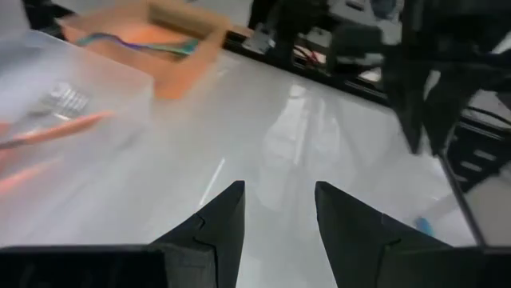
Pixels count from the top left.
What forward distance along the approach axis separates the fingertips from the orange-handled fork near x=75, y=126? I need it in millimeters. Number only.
202
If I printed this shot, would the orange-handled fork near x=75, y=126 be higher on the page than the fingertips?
Yes.
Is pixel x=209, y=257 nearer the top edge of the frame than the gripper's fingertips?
No.
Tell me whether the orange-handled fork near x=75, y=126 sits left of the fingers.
Yes.
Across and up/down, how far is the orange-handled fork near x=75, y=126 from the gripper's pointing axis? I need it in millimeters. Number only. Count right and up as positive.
(-231, -28)
